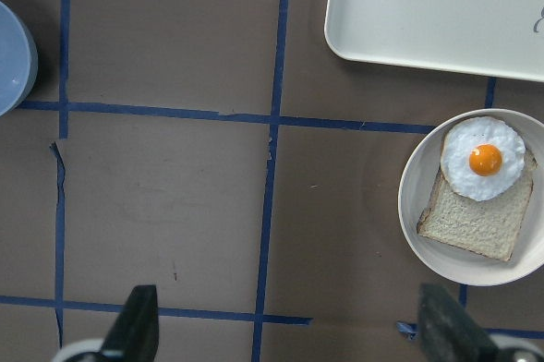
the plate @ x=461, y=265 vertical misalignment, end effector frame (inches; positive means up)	-4.7
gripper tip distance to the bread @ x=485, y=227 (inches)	16.0
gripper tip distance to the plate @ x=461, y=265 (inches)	16.0
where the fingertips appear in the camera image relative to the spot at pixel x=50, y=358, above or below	above
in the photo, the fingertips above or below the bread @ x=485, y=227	below
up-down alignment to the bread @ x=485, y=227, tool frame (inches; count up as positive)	-2.9
